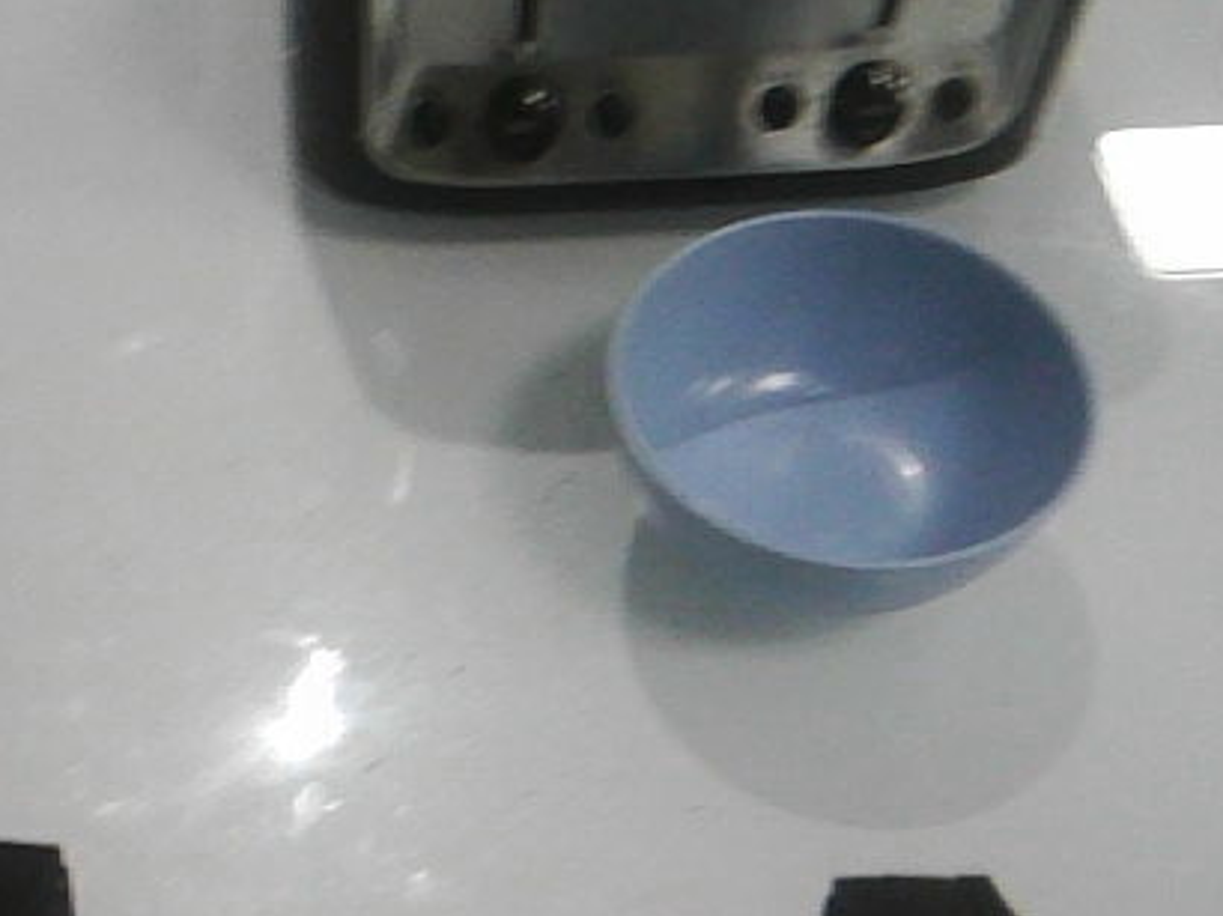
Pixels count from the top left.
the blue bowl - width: 130 mm.
